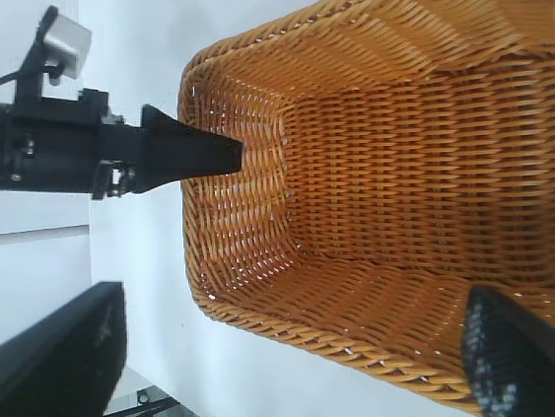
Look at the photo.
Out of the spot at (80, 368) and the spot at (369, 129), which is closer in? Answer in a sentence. The spot at (80, 368) is closer.
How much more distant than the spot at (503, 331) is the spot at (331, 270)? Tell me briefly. Estimated 25.6 centimetres.
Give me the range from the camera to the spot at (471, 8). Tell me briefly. Maybe 22.9 centimetres.
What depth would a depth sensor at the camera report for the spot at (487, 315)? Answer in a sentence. It's roughly 10.8 centimetres from the lens.
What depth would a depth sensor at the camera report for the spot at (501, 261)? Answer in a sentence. I'd say 27.9 centimetres.
